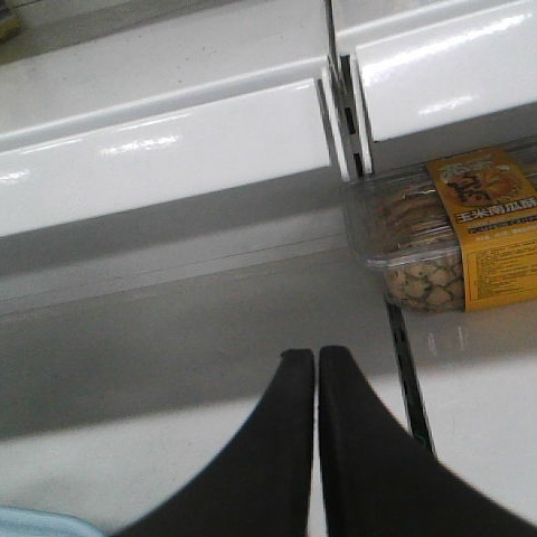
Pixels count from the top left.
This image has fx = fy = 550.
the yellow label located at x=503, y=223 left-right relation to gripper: right
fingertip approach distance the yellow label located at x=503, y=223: 30.3 centimeters
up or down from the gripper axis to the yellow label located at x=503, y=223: down
